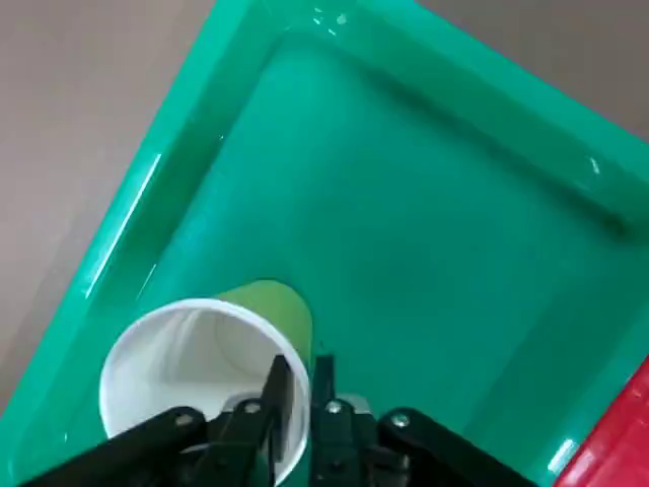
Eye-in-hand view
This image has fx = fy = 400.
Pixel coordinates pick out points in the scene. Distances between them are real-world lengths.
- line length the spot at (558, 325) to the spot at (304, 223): 14.8 cm.
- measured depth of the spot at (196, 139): 19.8 cm.
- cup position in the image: (202, 350)
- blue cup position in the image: Not visible.
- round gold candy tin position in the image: No round gold candy tin in this image.
